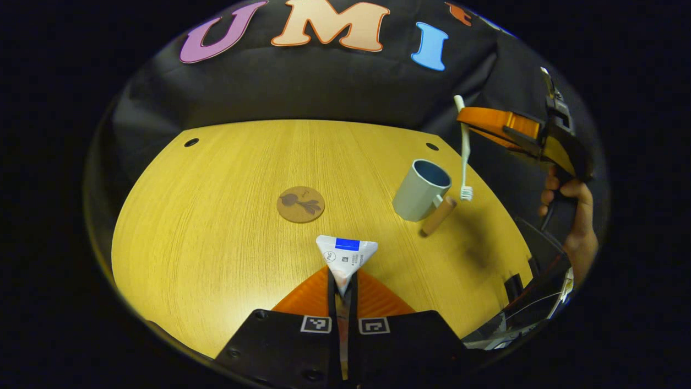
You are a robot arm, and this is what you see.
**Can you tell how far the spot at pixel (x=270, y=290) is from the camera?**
The camera is 17.8 cm from the spot at pixel (x=270, y=290).

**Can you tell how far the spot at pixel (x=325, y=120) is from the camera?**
The camera is 58.4 cm from the spot at pixel (x=325, y=120).

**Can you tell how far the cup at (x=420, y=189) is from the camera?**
The camera is 24.6 cm from the cup at (x=420, y=189).

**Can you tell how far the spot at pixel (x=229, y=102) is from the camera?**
The camera is 41.3 cm from the spot at pixel (x=229, y=102).

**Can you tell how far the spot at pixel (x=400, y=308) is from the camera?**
The camera is 7.9 cm from the spot at pixel (x=400, y=308).

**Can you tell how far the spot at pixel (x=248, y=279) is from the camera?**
The camera is 18.1 cm from the spot at pixel (x=248, y=279).

